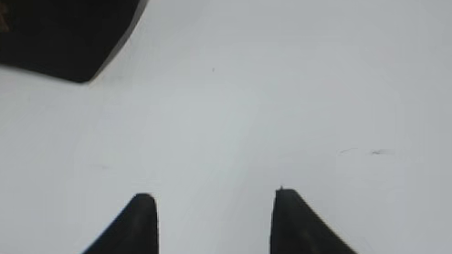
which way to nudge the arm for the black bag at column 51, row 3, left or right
I'm going with left.
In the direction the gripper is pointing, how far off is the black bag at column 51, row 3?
The black bag at column 51, row 3: 30.8 cm.
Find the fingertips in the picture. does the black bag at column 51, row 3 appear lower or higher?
The black bag at column 51, row 3 is higher in the picture.
